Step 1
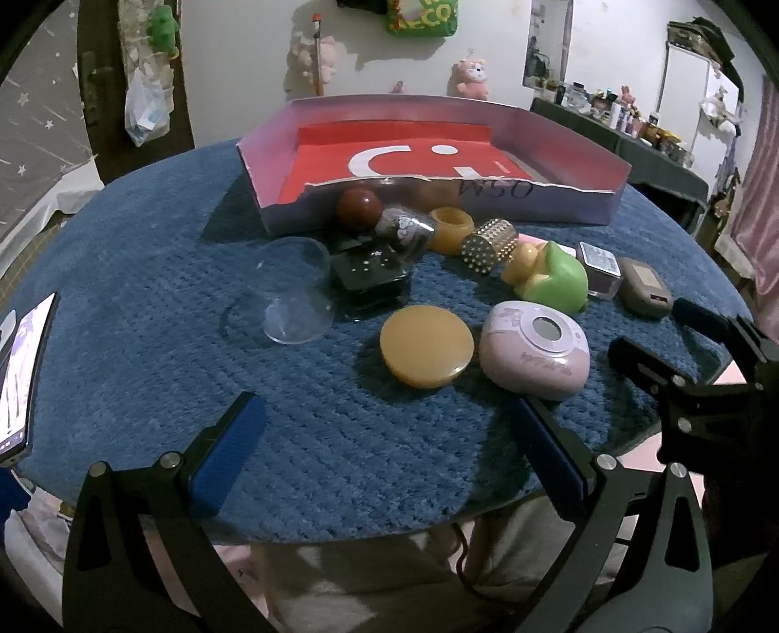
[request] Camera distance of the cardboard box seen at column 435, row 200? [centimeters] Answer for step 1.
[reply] The cardboard box seen at column 435, row 200 lies at roughly 18.8 centimeters from the camera.
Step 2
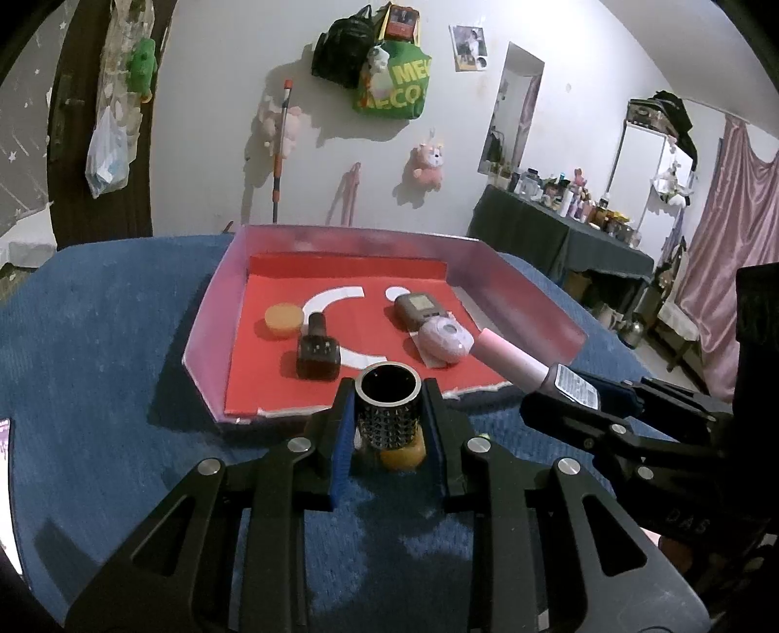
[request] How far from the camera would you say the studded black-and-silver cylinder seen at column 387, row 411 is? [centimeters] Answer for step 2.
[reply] From the lens, the studded black-and-silver cylinder seen at column 387, row 411 is about 10.5 centimeters away.
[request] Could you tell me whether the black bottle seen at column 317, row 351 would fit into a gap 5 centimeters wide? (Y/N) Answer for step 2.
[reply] Y
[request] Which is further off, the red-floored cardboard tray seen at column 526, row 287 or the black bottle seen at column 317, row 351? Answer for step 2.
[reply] Measured from the camera, the farther of the red-floored cardboard tray seen at column 526, row 287 and the black bottle seen at column 317, row 351 is the red-floored cardboard tray.
